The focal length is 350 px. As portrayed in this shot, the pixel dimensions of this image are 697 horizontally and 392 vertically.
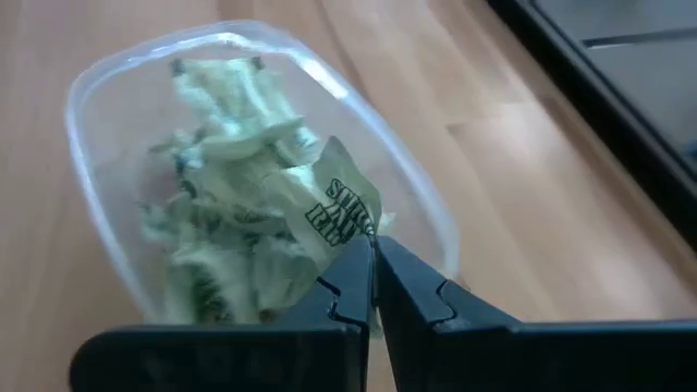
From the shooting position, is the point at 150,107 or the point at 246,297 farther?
the point at 150,107

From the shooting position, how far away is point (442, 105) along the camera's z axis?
0.215 m

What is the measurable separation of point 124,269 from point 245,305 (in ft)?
0.206

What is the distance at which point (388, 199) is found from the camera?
17.2 centimetres

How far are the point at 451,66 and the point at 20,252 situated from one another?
246 millimetres

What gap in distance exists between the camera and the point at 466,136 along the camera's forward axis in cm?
20.5

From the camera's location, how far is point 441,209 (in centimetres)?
17.5

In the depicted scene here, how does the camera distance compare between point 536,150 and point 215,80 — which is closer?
point 215,80

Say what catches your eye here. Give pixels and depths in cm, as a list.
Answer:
- tub [430, 219]: 17.0 cm

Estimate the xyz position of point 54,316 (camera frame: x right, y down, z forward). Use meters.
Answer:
(-0.107, 0.045, 0.129)

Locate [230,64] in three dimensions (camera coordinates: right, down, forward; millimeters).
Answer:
(-44, -50, 136)

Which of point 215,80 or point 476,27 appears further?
point 476,27

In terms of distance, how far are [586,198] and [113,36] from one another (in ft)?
0.938

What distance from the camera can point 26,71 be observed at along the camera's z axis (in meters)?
0.185

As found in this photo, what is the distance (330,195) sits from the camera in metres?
0.112

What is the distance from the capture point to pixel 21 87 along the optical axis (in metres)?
0.180

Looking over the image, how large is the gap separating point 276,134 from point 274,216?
30 millimetres

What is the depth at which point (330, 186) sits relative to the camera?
0.113 m
